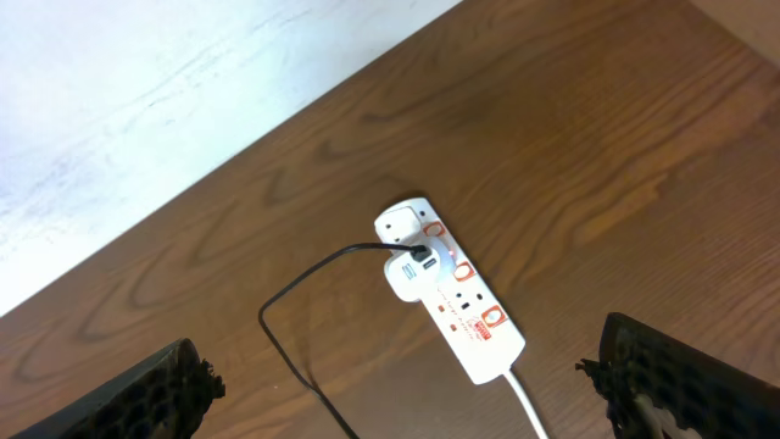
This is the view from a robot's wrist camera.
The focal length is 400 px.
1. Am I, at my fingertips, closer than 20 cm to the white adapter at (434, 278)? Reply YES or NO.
NO
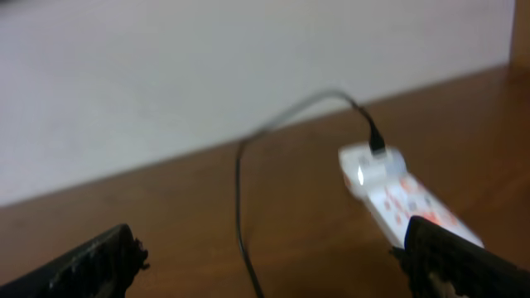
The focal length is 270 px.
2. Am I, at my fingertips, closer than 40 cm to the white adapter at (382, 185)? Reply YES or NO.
YES
